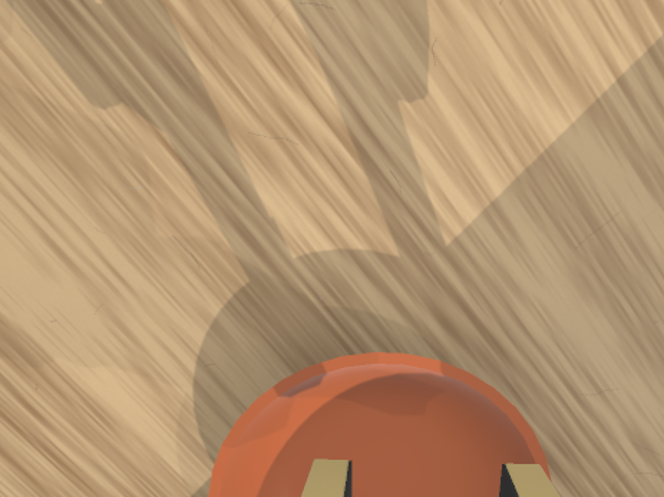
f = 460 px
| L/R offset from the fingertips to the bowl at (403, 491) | left 4 mm |
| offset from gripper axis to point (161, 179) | left 70 mm, then up 70 mm |
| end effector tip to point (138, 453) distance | 93 mm |
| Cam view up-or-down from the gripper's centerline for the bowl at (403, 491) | down |
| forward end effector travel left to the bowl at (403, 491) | 30 mm |
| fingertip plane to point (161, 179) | 34 mm |
